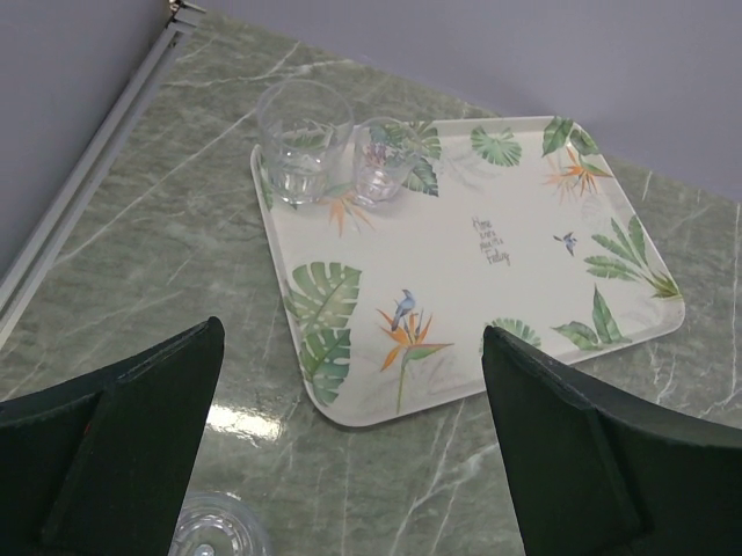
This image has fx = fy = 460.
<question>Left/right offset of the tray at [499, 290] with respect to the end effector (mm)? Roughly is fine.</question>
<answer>137 millimetres right, approximately.</answer>
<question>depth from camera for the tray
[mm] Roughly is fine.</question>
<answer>The camera is 470 millimetres from the tray.</answer>
